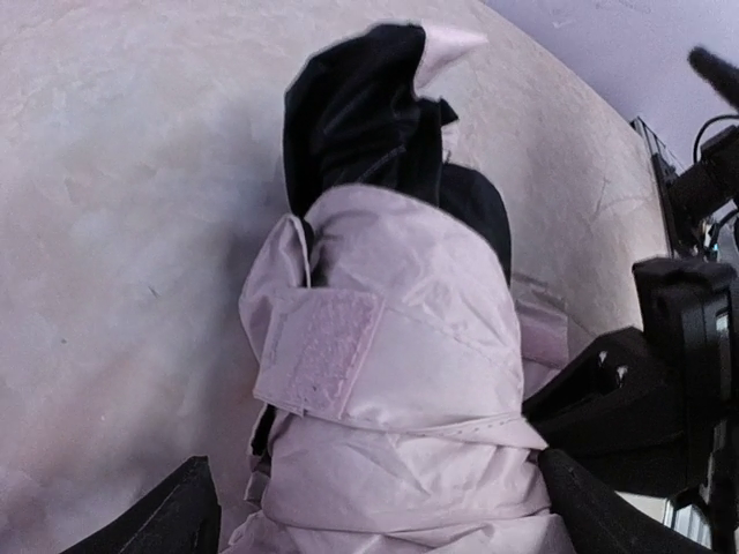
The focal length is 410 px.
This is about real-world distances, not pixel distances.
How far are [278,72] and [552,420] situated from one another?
21.8 centimetres

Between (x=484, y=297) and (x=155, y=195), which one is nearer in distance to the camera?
(x=484, y=297)

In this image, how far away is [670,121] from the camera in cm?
50.5

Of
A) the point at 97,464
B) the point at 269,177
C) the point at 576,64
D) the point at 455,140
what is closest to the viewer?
the point at 97,464

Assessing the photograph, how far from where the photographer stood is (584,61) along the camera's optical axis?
0.508m

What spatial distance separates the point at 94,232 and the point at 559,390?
18.5 centimetres

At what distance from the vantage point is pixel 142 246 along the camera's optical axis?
0.439 feet

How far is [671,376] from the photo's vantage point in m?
0.097

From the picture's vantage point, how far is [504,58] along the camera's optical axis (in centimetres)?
36.3

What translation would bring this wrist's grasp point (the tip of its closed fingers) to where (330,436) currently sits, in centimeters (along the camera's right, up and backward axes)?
(-1.0, 1.5, 0.8)

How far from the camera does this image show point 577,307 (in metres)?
0.220

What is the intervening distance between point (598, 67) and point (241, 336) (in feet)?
2.106

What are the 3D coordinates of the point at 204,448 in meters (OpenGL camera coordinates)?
(-0.052, -0.054, -0.114)

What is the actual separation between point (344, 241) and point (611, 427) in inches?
3.89

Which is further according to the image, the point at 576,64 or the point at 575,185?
the point at 576,64

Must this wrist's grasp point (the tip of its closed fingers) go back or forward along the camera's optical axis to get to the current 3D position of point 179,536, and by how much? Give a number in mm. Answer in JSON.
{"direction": "back", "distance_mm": 22}

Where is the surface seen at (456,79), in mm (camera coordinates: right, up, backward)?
(67, 156, -289)

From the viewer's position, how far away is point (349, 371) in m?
0.092

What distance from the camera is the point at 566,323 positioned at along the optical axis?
0.207 meters

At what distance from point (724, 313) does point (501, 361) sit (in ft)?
0.245

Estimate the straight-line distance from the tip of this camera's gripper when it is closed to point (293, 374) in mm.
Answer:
34

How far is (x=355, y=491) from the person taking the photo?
0.078m

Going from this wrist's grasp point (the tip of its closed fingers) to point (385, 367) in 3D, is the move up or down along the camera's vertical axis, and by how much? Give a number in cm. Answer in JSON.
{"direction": "up", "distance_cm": 3.0}

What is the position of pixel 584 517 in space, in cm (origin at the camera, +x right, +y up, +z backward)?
(4.5, -5.0, -6.7)

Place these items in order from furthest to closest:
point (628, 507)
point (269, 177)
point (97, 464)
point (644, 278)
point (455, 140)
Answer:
point (455, 140) → point (269, 177) → point (644, 278) → point (97, 464) → point (628, 507)

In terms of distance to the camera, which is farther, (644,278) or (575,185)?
(575,185)

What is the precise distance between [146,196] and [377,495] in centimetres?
13.6
